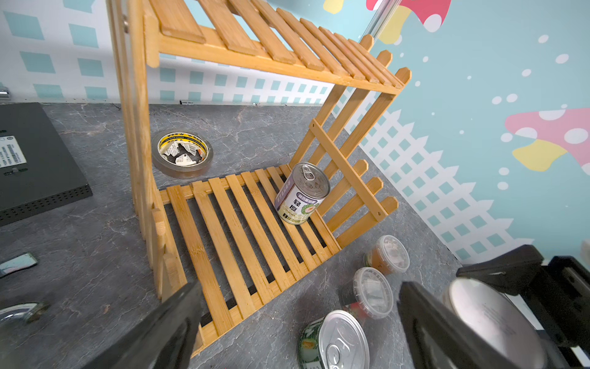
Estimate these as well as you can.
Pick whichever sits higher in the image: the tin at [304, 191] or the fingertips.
In the image, the tin at [304, 191] appears higher than the fingertips.
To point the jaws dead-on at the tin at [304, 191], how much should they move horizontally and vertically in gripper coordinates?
You'd move 1.1 centimeters right and 7.9 centimeters down.
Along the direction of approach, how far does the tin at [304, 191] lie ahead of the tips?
Approximately 22.6 centimeters.
